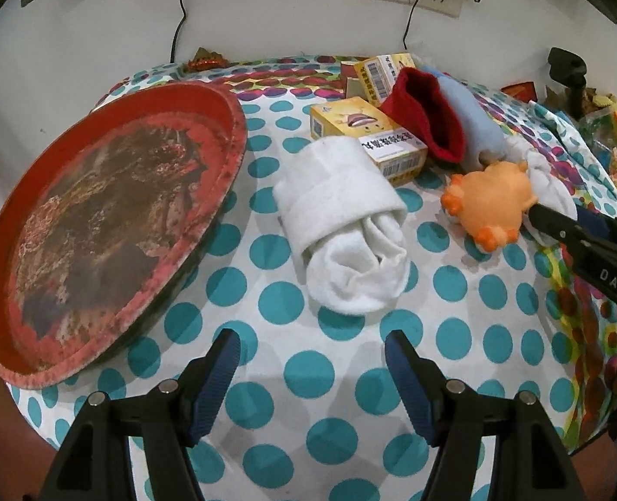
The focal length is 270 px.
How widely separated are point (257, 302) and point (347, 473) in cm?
10.1

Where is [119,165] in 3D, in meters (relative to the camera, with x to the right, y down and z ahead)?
(-0.190, -0.088, 0.209)

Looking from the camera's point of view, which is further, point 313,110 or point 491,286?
point 313,110

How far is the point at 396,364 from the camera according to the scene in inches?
3.80

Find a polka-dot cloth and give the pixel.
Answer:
(272, 308)

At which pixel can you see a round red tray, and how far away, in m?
[99, 221], 0.172 m

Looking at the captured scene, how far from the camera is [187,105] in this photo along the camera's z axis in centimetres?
23.8

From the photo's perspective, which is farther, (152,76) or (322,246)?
(152,76)

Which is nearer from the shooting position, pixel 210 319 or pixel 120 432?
pixel 120 432

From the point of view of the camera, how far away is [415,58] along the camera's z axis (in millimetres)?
295

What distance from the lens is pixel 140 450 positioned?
0.298ft

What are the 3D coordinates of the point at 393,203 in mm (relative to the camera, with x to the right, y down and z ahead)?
(38, -21, 113)

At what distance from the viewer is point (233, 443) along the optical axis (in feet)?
0.33

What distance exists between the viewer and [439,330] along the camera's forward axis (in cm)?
12.9

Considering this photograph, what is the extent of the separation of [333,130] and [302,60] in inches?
9.84

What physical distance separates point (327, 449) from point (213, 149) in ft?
0.76

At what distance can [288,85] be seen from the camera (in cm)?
27.7

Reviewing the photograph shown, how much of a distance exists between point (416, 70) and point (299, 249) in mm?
136

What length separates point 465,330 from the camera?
0.13 metres
